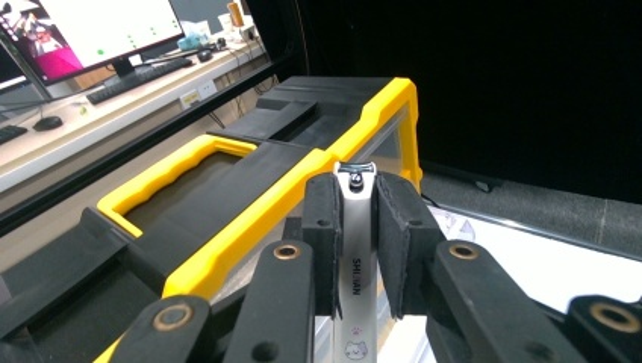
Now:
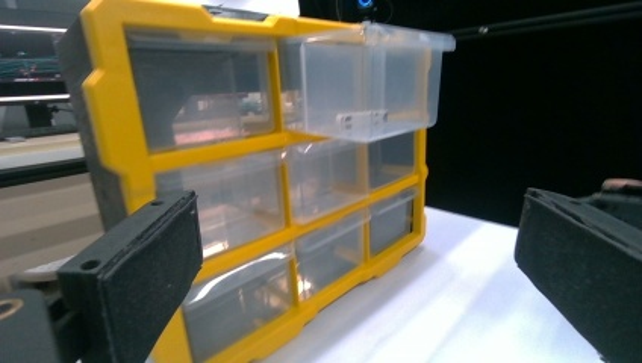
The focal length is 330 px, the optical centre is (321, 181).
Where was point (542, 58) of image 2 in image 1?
out of view
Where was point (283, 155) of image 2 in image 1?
out of view
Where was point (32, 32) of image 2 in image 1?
out of view
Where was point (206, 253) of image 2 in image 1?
out of view
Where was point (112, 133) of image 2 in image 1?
out of view
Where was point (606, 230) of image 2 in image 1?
on the gripper
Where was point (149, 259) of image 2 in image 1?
on the gripper
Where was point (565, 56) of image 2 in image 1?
out of view
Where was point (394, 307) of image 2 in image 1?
out of view
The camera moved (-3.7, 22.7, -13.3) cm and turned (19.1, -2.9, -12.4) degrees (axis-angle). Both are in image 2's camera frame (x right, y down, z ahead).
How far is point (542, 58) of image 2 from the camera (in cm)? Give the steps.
In image 1: out of view, so can't triangulate
Depth ≈ 104.5 cm
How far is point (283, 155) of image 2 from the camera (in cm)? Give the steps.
In image 1: out of view, so can't triangulate
Depth ≈ 30.6 cm
